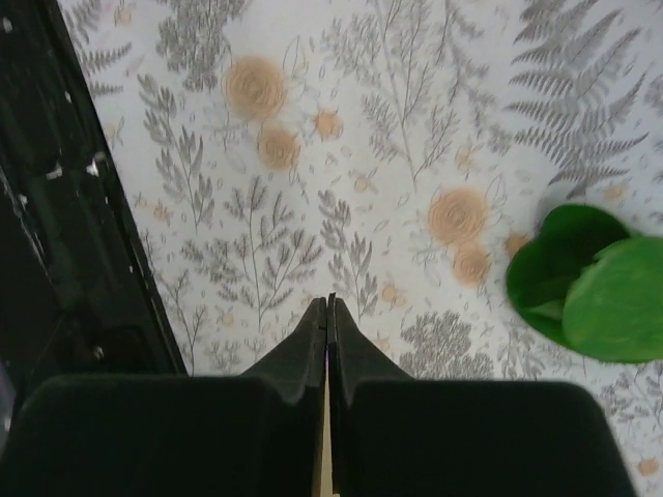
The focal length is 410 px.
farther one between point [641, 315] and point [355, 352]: point [641, 315]
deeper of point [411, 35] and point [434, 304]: point [434, 304]
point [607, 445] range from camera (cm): 3.0
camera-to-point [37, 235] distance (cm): 29.6
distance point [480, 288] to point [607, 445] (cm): 31.1
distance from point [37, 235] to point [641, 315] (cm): 42.2
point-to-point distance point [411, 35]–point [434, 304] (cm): 19.8
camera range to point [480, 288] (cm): 32.5
